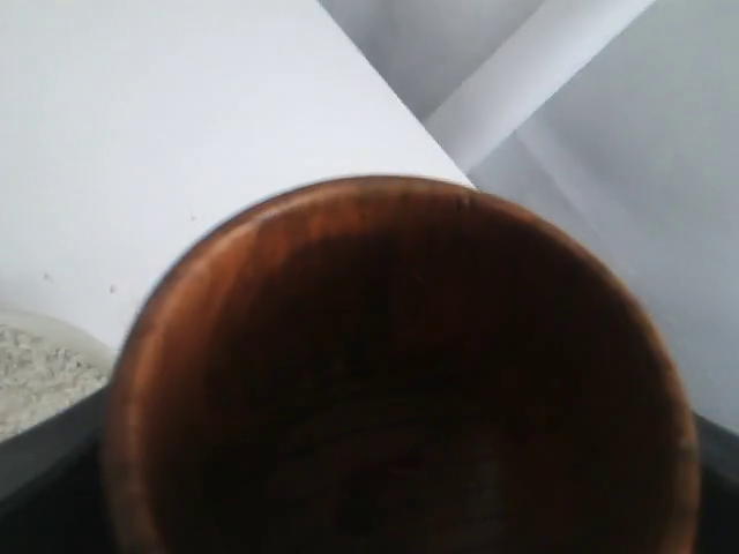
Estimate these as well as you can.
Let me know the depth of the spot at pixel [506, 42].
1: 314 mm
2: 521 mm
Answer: 2
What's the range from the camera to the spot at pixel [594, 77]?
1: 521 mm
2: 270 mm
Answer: 1
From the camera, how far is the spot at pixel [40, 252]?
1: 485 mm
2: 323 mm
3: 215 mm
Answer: 2
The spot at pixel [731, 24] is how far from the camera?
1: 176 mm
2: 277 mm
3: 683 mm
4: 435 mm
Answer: 4
